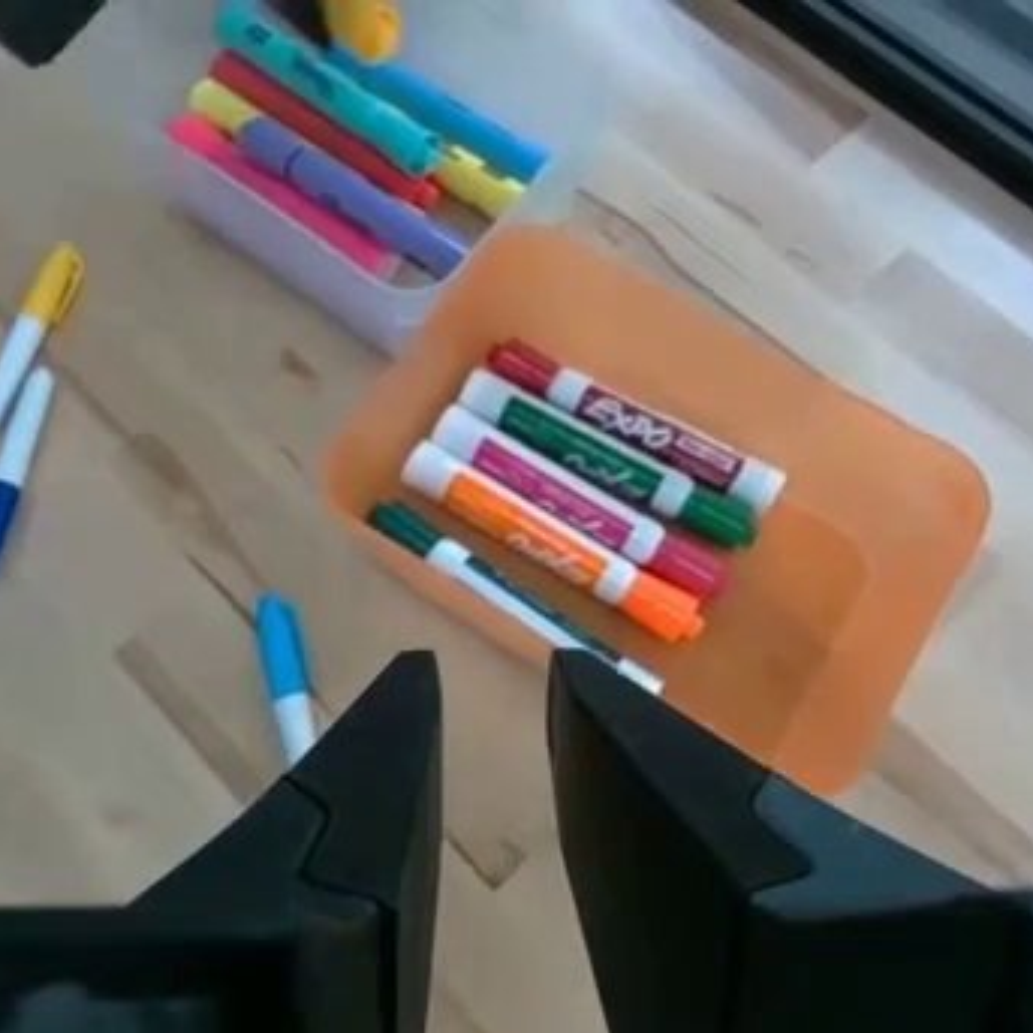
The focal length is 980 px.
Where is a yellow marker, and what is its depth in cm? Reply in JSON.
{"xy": [489, 191], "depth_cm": 40.6}
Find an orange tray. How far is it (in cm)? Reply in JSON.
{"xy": [790, 679], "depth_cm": 35.2}
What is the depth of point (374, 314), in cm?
37.1
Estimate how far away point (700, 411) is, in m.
0.37
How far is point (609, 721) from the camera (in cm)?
8.6
